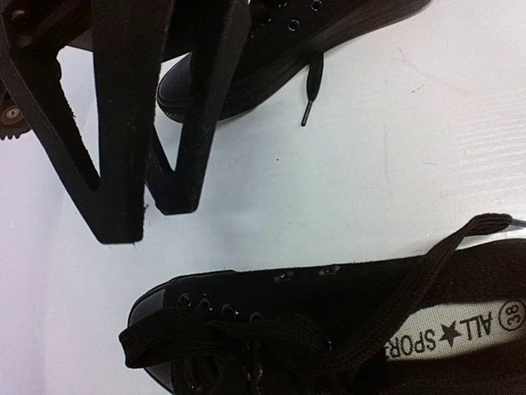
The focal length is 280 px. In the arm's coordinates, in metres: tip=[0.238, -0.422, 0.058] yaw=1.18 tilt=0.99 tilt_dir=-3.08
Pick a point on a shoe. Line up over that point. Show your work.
Shoe: at (307, 329)
Where the gripper would land: (315, 323)
Gap right in the picture ≈ 0.017 m, after correcting for the viewing angle (in raw pixels, the point is left of the landing spot)
Gap up in the picture ≈ 0.001 m
Picture right, in the arm's axes = (cos(yaw), sin(yaw)) = (cos(1.18), sin(1.18)) = (0.381, 0.925)
Picture up, in the arm's axes = (-sin(yaw), cos(yaw)) = (-0.925, 0.381)
Move = gap right × picture right + gap up × picture up = 0.017 × (0.381, 0.925) + 0.001 × (-0.925, 0.381) = (0.006, 0.016) m
Goal = tip + move = (0.238, -0.422) + (0.006, 0.016) = (0.244, -0.406) m
Length of the move = √(0.006² + 0.016²) = 0.017 m
Already lined up (within 0.02 m)? 0.017 < 0.02, so yes
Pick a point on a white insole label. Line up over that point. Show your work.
White insole label: at (446, 331)
Where the gripper would land: (315, 323)
Gap right in the picture ≈ 0.067 m
Gap up in the picture ≈ -0.007 m
Picture right, in the arm's axes = (cos(yaw), sin(yaw)) = (cos(1.18), sin(1.18)) = (0.381, 0.925)
Picture up, in the arm's axes = (-sin(yaw), cos(yaw)) = (-0.925, 0.381)
Move = gap right × picture right + gap up × picture up = 0.067 × (0.381, 0.925) + (-0.007) × (-0.925, 0.381) = (0.032, 0.059) m
Goal = tip + move = (0.238, -0.422) + (0.032, 0.059) = (0.270, -0.363) m
Length of the move = √(0.032² + 0.059²) = 0.067 m
Already lined up (within 0.02 m)? 0.067 ≥ 0.02, so no
